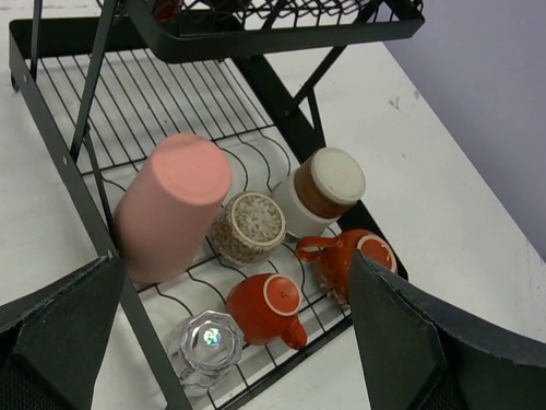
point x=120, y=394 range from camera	35 cm
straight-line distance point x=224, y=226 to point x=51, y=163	19 cm
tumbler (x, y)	x=169, y=206
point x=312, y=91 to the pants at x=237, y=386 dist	no pants in this image
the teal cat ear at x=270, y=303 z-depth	not in the image
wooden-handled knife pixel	wooden-handled knife not found
